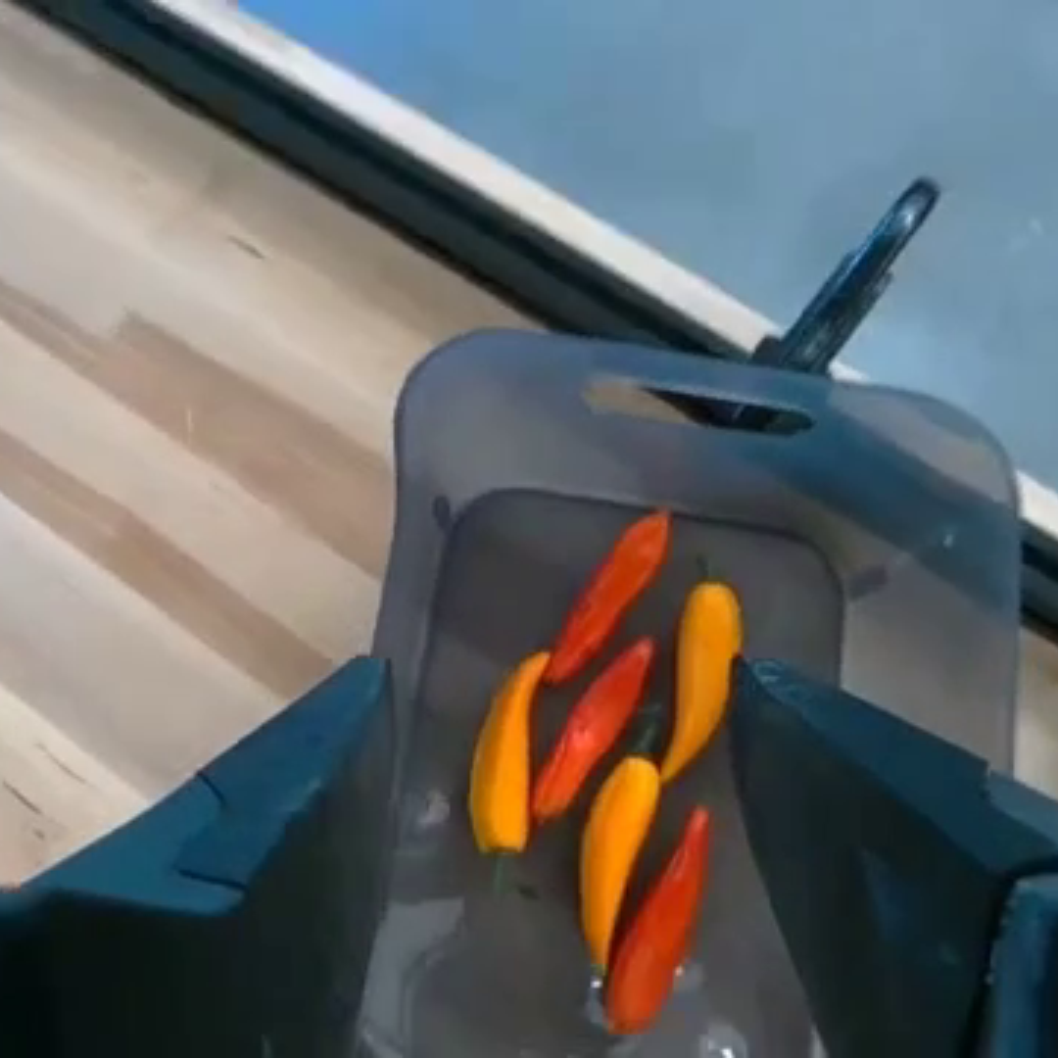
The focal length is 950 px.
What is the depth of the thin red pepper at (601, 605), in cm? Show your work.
Real span ≈ 5.9 cm
Edge pixels: (550, 680), (666, 514)
Apparent span = √((666 - 550)² + (680 - 514)²) = 203 px
Distance = focal length × real span / apparent span = 950 × 5.9 / 203 = 27.6 cm
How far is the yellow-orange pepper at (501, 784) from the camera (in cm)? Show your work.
Real span ≈ 4.9 cm
Edge pixels: (493, 852), (515, 668)
Apparent span = √((515 - 493)² + (852 - 668)²) = 185 px
Distance = focal length × real span / apparent span = 950 × 4.9 / 185 = 25.2 cm
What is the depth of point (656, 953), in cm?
24.4
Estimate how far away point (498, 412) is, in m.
0.248
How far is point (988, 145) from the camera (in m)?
1.088
